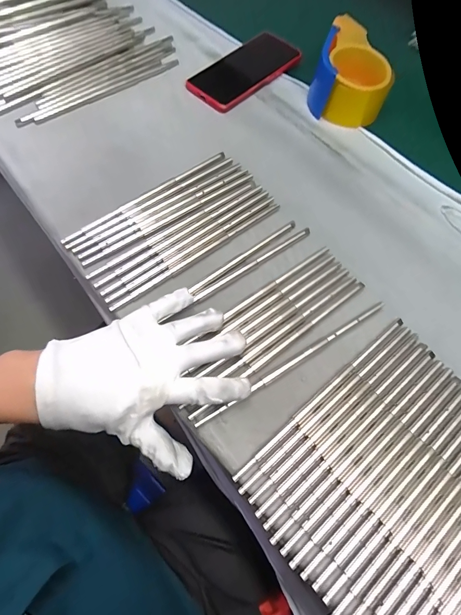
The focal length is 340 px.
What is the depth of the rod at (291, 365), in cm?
30.4
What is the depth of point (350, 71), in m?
0.424
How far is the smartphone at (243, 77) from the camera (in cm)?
48.9
